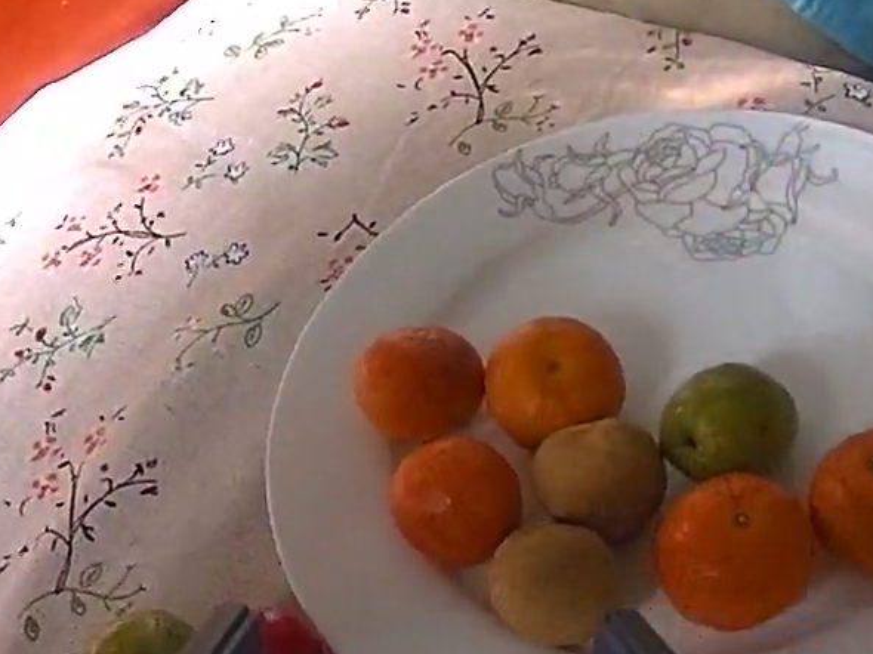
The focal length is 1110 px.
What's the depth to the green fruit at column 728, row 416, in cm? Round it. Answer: 23 centimetres
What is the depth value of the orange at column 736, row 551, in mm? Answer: 208 millimetres
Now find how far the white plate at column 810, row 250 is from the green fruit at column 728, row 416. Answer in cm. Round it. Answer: 8 centimetres
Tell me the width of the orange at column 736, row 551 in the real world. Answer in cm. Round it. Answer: 3 centimetres
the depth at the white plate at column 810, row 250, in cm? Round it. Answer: 29 centimetres
